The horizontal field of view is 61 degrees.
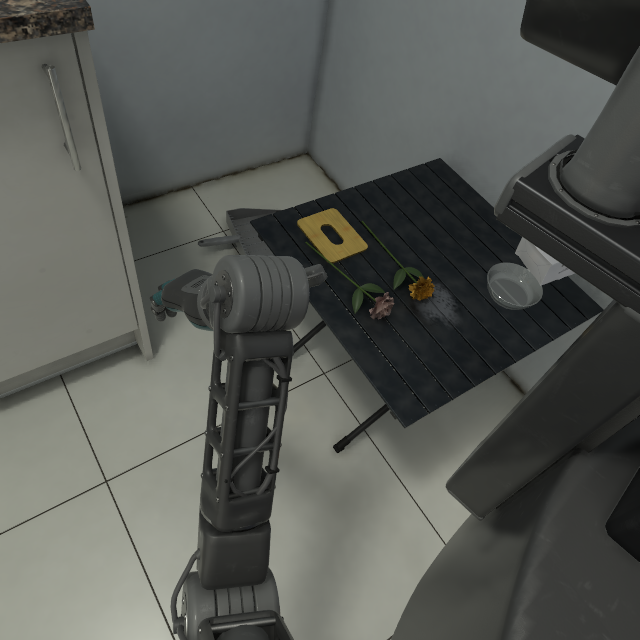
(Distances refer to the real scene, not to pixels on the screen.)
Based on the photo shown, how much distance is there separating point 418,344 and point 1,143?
0.775 m

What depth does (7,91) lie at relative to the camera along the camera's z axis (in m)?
0.753

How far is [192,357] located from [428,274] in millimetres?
674

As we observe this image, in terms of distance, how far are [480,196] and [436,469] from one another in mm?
693

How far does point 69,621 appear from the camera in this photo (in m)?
1.068

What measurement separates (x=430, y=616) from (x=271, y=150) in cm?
177.0

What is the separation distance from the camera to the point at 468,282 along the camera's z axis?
46.18 inches

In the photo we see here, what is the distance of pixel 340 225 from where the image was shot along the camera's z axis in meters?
1.215

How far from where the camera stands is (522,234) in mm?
250

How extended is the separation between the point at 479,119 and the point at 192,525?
1159mm

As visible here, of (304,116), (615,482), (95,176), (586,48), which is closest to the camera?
(586,48)

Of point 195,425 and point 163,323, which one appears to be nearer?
point 195,425

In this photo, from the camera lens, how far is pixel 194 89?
1.583m

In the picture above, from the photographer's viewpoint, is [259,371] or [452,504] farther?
[452,504]

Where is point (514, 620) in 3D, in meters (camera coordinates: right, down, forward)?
(0.090, 0.140, 0.252)

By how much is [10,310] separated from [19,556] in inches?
20.25

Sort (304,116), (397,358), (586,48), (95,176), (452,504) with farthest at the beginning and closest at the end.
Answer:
(304,116)
(452,504)
(397,358)
(95,176)
(586,48)

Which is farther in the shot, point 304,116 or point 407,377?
point 304,116

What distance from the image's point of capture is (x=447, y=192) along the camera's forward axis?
134.5 cm

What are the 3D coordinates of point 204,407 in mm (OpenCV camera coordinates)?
(-293, 222, 1376)

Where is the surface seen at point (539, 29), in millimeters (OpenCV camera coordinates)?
(100, -132, 246)

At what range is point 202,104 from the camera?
64.40 inches

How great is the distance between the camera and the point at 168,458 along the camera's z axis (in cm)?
128.6
